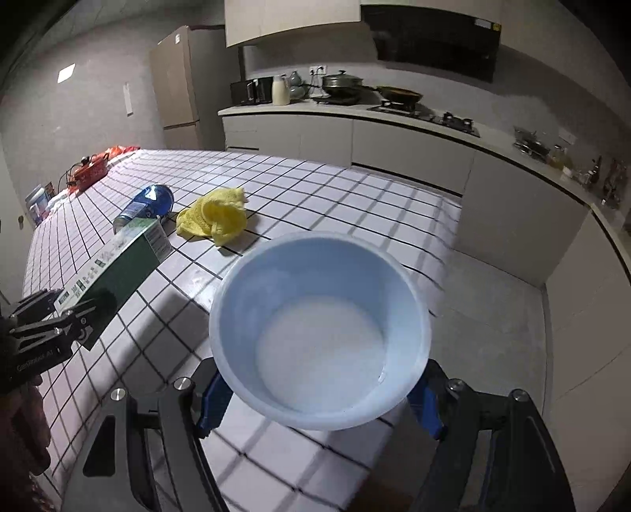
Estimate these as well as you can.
Which is farther from the spot the photo was taken from, the yellow cloth at <213, 215> or the surface at <253, 156>? -> surface at <253, 156>
distance camera the fridge at <178, 87>
In meters, please. Digits only. -> 1.444
Give me the range from the camera to the surface at <308, 420>. In meters, please. Digits only. -> 0.064
Along the viewing direction, how far away is the counter at <316, 110>? In meters, please. Digits only. -> 1.361
How far into the scene is the surface at <275, 114>, counting from the camera? In meters, please. Digits only. -> 1.512
Is the surface at <189, 225> in excess of 0.5 m from the lens? True or false? -> false
